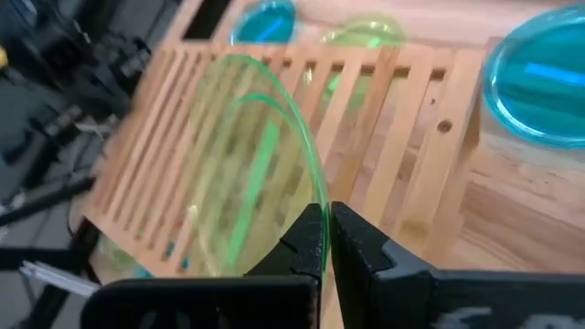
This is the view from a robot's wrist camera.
<question>Which is farther away in this picture, the point at (70, 195) or the point at (358, 66)?</question>
<answer>The point at (70, 195) is the farther one.</answer>
<question>If I drew a straight line from the point at (70, 195) to the point at (226, 99), how long would it be?</question>
<answer>18.7 inches</answer>
<question>The point at (457, 303) closer than the point at (226, 99)?</question>
<answer>yes</answer>
